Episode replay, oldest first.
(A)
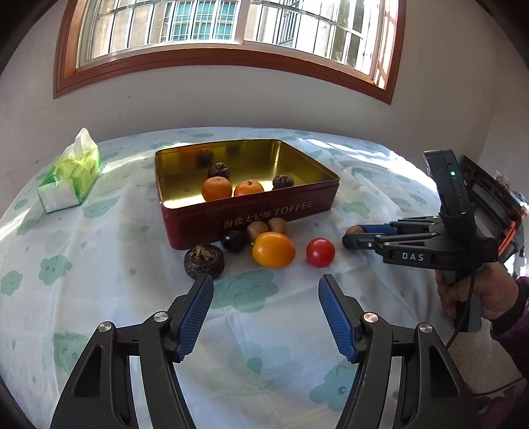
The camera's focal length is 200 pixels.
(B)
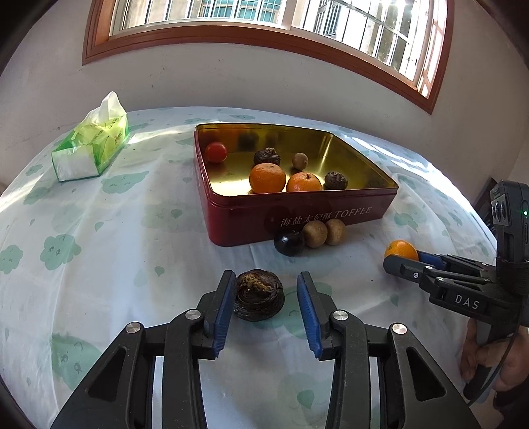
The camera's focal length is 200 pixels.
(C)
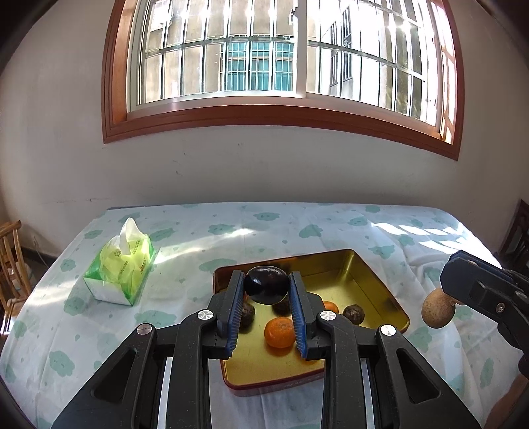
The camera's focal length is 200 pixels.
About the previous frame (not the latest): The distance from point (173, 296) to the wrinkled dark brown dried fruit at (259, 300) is 0.060 metres.
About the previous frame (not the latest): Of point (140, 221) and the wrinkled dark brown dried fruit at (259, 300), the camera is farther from point (140, 221).
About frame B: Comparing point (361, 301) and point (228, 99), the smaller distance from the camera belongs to point (361, 301).
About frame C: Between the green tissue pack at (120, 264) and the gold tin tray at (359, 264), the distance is 0.393 metres.
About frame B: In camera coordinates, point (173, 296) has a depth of 0.126 metres.
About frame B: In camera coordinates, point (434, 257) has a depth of 0.159 metres.
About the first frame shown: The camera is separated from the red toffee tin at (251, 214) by 0.219 metres.
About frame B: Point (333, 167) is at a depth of 0.332 metres.
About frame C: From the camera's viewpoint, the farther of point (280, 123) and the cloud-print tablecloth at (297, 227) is point (280, 123).
